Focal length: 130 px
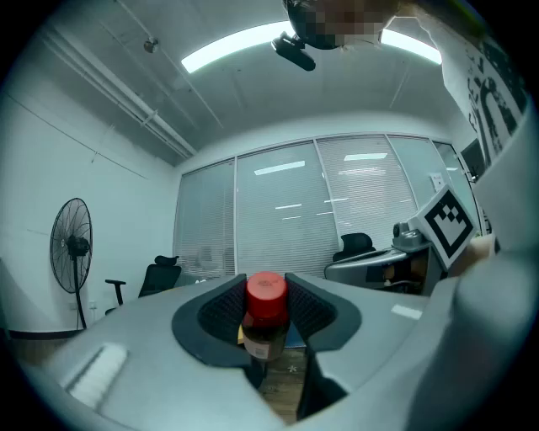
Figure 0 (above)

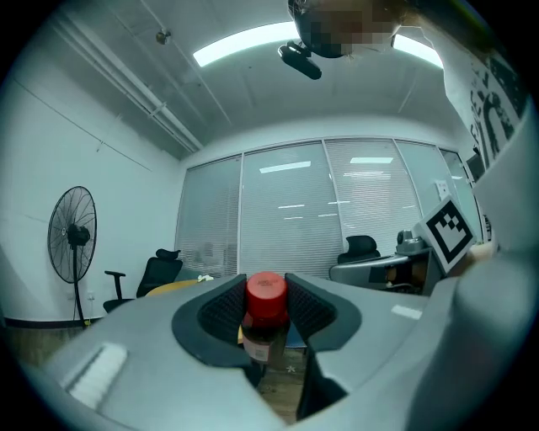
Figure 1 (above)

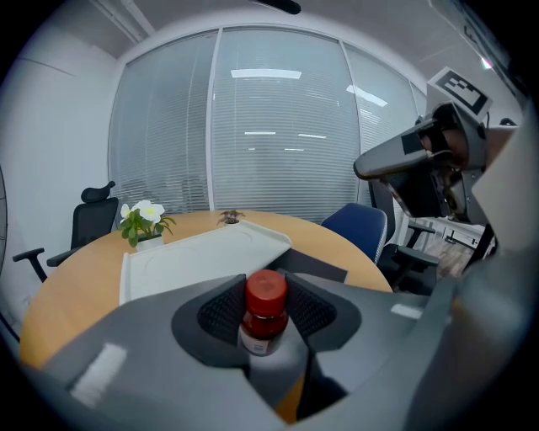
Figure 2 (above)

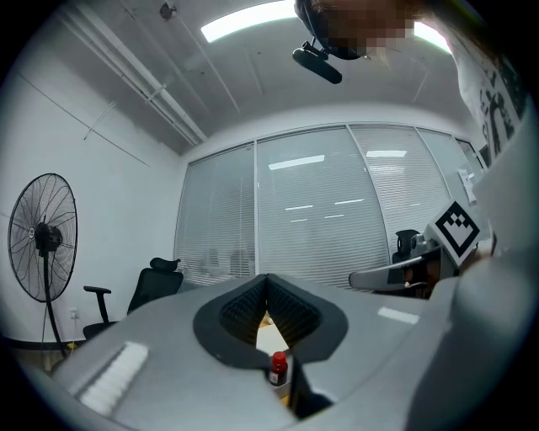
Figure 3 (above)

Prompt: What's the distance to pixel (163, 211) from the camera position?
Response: 138 cm.

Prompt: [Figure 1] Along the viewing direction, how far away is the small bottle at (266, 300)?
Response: 9 cm.

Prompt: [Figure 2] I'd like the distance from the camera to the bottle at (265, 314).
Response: 8 cm.

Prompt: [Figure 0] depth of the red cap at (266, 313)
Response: 9 cm.

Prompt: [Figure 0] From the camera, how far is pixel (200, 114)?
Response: 199 cm.

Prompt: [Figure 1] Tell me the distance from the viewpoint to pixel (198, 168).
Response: 192 cm.

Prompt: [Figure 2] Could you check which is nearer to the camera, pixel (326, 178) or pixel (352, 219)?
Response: Pixel (352, 219).

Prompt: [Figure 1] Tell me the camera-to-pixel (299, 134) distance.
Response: 160 cm.

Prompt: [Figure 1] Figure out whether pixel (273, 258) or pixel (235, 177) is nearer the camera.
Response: Pixel (273, 258).

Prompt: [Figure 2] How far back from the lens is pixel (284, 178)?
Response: 83 cm.

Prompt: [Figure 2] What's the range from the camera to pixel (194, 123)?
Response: 68 cm.

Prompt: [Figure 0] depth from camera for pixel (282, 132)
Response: 167 cm.

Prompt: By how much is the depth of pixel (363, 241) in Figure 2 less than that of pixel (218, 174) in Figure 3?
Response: 97 cm.

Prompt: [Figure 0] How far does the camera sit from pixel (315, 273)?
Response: 116 cm.

